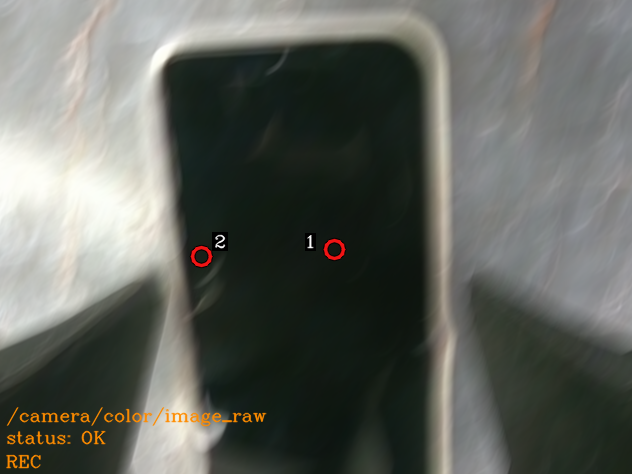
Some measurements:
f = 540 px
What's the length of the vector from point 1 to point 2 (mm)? 38
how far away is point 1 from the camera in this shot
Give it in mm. 152
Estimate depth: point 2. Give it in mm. 153
